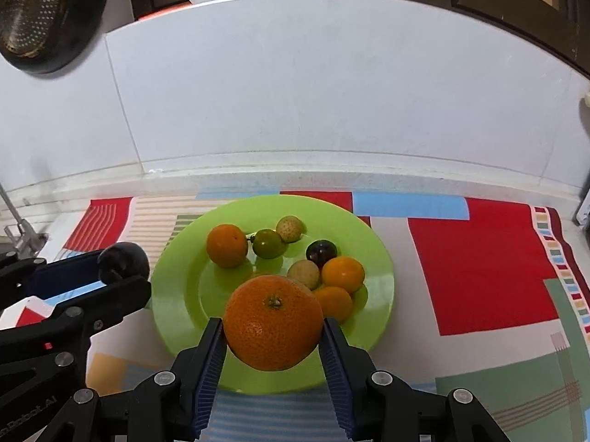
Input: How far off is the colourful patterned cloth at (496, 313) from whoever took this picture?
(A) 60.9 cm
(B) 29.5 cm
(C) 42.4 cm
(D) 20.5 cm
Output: (D)
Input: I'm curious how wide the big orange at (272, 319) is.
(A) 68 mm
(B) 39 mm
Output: (B)
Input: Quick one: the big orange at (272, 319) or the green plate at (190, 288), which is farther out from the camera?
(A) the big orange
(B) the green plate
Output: (B)
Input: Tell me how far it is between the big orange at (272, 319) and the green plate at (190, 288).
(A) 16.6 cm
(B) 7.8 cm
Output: (A)
